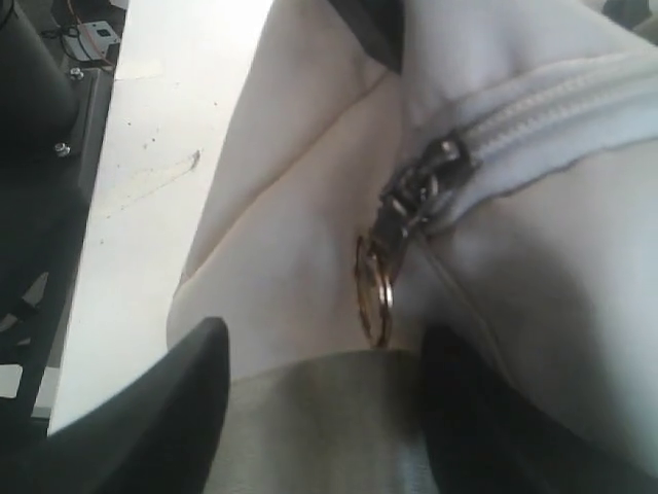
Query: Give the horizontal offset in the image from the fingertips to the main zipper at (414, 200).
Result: Right by 0.6in
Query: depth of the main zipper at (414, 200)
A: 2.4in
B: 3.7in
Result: B
